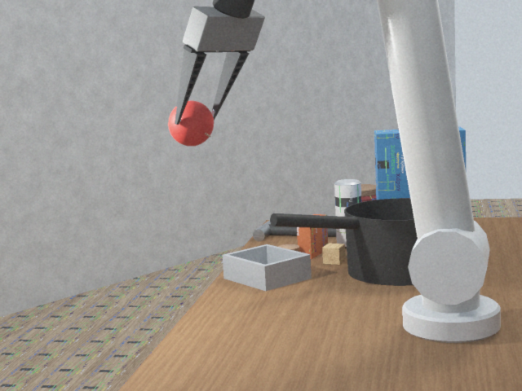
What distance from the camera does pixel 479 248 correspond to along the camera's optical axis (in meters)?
1.246

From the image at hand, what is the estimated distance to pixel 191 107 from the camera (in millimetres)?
1361

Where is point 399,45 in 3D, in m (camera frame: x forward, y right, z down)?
(1.241, 0.188, -0.205)

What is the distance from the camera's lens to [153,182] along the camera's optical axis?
469.9 cm

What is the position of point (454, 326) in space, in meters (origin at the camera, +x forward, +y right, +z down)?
(1.260, 0.268, 0.181)

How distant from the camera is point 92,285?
4.472 m

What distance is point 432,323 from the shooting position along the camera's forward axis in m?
1.271

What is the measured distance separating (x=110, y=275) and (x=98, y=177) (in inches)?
19.80

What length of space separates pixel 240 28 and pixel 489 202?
16.452 ft

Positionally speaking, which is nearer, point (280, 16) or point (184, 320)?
point (184, 320)

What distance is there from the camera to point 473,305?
129.5 centimetres

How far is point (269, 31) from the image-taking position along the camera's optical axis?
5.231m

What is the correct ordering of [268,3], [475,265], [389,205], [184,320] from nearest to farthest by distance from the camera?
[475,265], [184,320], [389,205], [268,3]

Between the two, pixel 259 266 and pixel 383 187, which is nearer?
pixel 259 266

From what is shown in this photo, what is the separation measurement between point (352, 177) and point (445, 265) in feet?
15.335

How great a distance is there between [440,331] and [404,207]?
19.23 inches

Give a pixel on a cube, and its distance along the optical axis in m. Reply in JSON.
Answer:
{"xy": [333, 253], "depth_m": 1.712}

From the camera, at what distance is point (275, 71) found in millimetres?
5294
